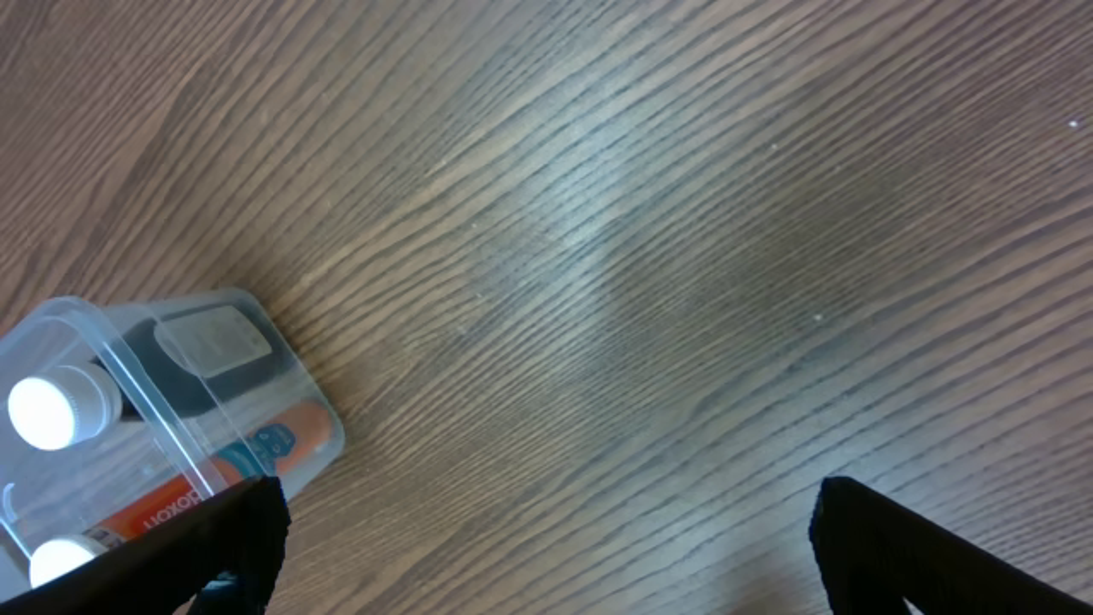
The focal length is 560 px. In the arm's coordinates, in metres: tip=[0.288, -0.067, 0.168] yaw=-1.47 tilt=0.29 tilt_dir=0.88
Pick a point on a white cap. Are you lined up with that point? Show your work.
White cap: pixel (65, 400)
Going straight down, the gripper lands at: (620, 299)
Error right in the image: about -0.197 m
Error up in the image: about -0.026 m
Image right, in the arm's axes = (cos(yaw), sin(yaw)) = (cos(-1.47), sin(-1.47)) = (0.101, -0.995)
Image up, in the arm's axes = (-sin(yaw), cos(yaw)) = (0.995, 0.101)
Move = error right * image right + error up * image up = -0.197 * (0.101, -0.995) + (-0.026) * (0.995, 0.101) = (-0.046, 0.193) m
New position = tip + move = (0.288, -0.067) + (-0.046, 0.193) = (0.242, 0.126) m
Distance to move = sqrt((-0.046)^2 + 0.193^2) = 0.198 m
Lined up (within 0.02 m)? 0.198 >= 0.02, so no
